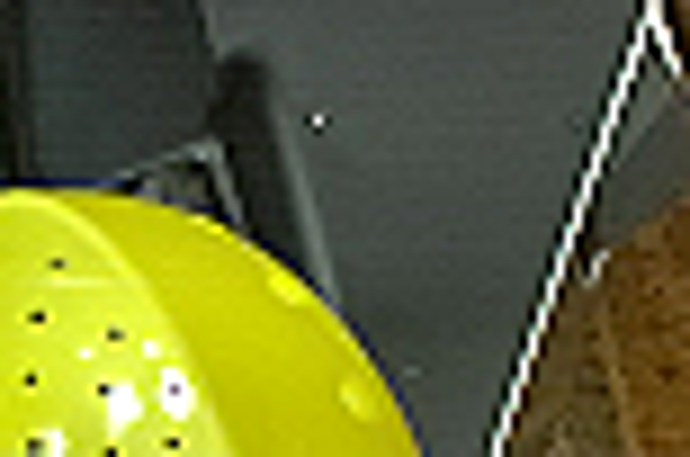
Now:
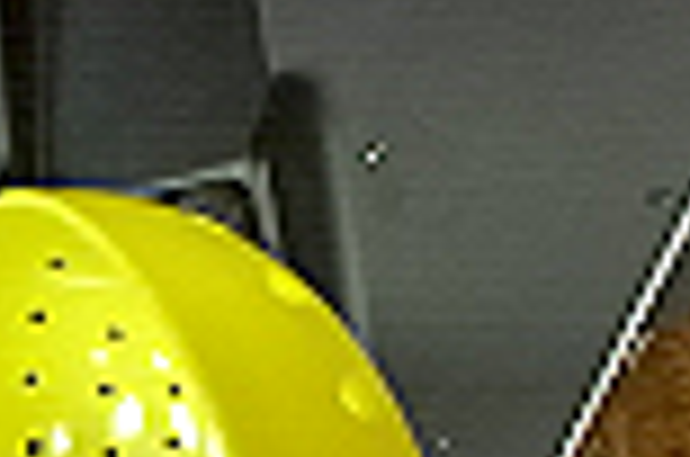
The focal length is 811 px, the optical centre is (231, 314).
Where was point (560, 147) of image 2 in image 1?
[483, 91]
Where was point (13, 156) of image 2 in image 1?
out of view
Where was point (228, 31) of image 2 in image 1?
[177, 25]
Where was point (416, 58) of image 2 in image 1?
[345, 26]
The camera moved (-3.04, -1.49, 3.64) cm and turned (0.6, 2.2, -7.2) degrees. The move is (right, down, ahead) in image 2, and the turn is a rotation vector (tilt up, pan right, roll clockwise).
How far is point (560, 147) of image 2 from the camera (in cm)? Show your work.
In image 1: (483, 91)
Lens distortion: small
Without the rotation = (483, 91) rotated by (-0.6, -2.2, 7.2) degrees = (474, 134)
Shift in x = 474 - 560 = -86 px
Pixels from centre = 474 - 231 = 243 px
Depth = (focal length * move right - pixels from centre * move ahead) / shift = (811 * (-3.04) - 243 * 3.64) / (-86) = (-2465.44 - 884.52) / (-86) = -3349.96 / (-86) = 39.0 cm
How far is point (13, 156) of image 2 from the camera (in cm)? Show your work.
In image 1: out of view, so can't triangulate
Depth: about 54.4 cm
